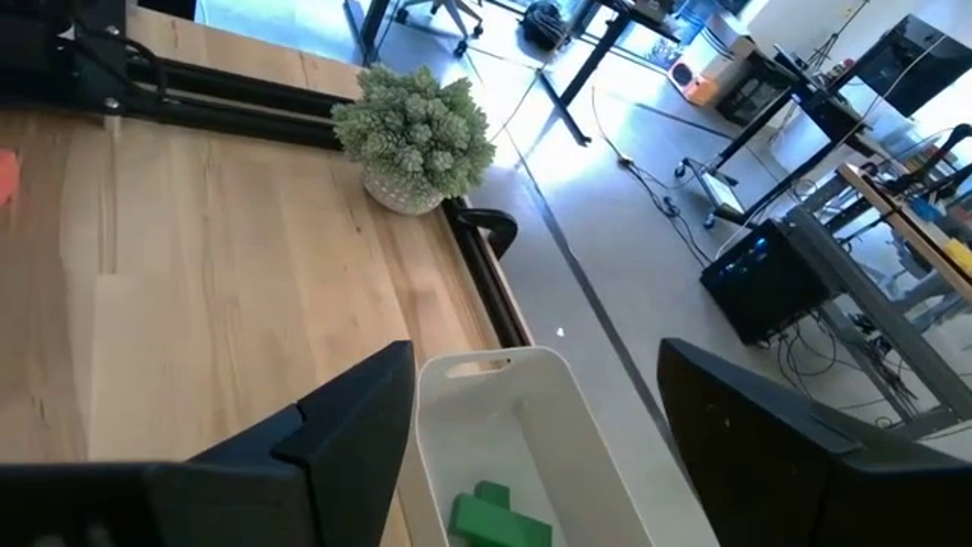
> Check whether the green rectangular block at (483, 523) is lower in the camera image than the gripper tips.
Yes
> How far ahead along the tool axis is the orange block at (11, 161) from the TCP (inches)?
Around 9.7 inches
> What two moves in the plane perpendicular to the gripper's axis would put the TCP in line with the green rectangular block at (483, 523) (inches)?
Left by 0.8 inches, down by 9.4 inches
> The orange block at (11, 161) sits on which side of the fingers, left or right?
Left
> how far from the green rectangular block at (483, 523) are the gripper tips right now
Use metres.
Around 0.295 metres
